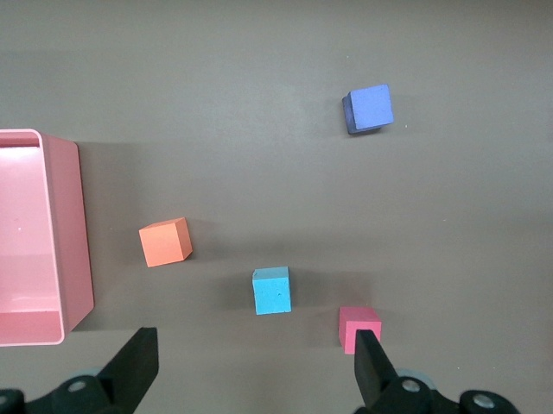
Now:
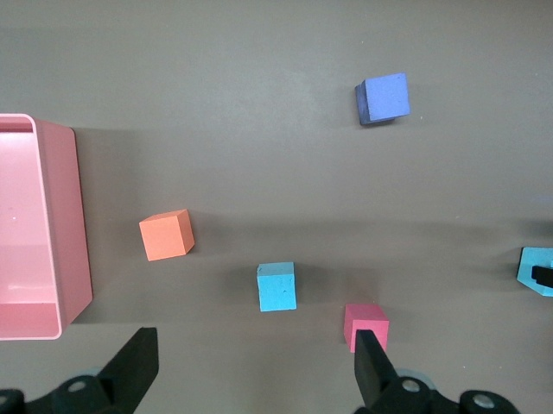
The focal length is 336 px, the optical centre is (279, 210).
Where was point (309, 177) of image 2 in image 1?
[301, 184]
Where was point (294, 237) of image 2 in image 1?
[287, 242]
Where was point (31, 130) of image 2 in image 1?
[38, 145]
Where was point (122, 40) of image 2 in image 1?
[122, 60]
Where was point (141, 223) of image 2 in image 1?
[141, 231]
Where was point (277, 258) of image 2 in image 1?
[272, 263]
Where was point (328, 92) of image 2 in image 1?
[317, 104]
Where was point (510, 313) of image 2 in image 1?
[500, 313]
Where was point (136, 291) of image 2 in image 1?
[137, 298]
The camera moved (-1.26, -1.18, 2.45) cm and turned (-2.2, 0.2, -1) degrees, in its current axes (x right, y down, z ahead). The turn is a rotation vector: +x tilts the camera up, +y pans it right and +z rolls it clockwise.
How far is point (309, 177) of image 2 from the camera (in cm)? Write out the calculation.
Match in image 1: (301, 184)
Lens distortion: small
Corrected for the turn = (301, 184) rotated by (2.2, -0.2, 1) degrees = (300, 171)
Disparity in x = 300 − 309 = -9 px, too small to triangulate
Estimated depth ≈ 55.4 cm
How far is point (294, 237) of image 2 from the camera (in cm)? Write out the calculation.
Match in image 1: (287, 242)
Lens distortion: small
Corrected for the turn = (287, 242) rotated by (2.2, -0.2, 1) degrees = (285, 229)
Disparity in x = 285 − 294 = -9 px, too small to triangulate
Estimated depth ≈ 57.1 cm
